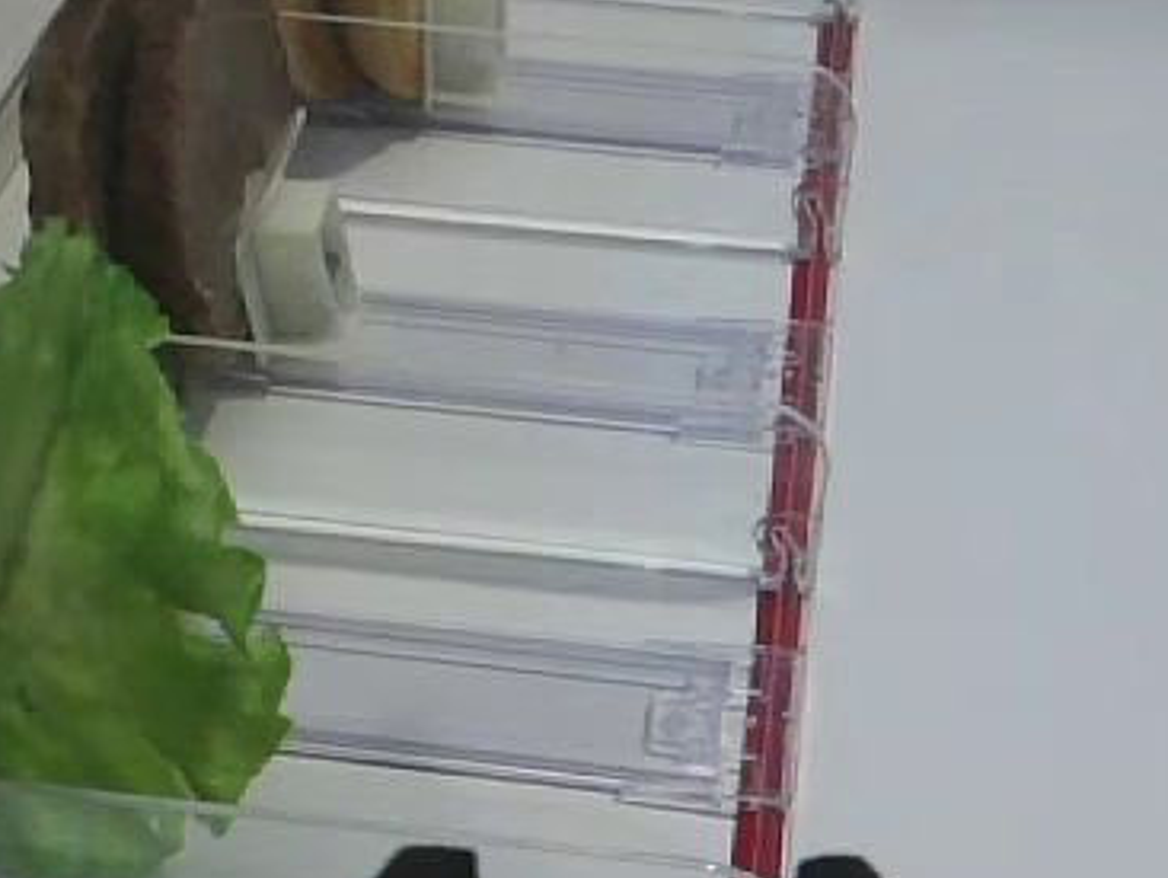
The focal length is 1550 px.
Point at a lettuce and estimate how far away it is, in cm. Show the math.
Pixel: (39, 605)
Endpoints: (20, 781), (44, 232)
Size in pixels = √((44 − 20)² + (781 − 232)²) = 550 px
Real size ≈ 10.2 cm
Distance = focal length × real size ÷ size in pixels = 1550 × 10.2 ÷ 550 = 28.7 cm
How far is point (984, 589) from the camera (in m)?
0.363
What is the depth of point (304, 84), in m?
0.438
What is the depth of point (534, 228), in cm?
43.6
